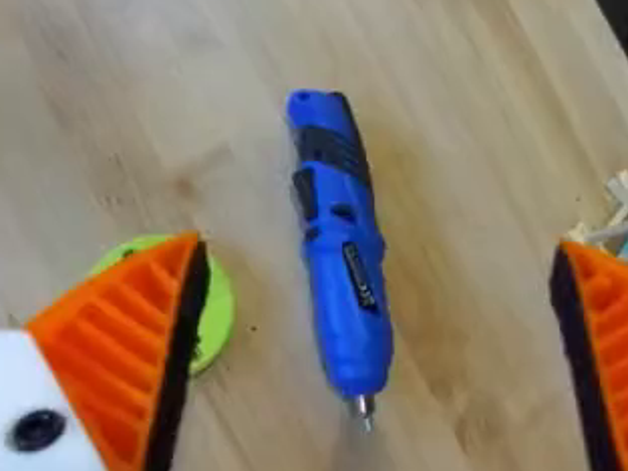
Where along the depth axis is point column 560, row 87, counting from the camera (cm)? 60.3cm
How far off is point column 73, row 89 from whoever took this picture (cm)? 48.7cm
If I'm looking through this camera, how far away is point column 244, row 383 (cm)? 46.9cm
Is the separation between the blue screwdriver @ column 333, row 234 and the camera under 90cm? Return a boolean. true
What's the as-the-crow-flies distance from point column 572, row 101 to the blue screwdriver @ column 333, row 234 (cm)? 26.8cm
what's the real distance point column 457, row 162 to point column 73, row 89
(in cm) 27.4cm
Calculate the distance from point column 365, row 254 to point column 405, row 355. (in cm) 8.4cm
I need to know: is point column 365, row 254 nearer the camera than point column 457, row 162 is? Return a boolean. true
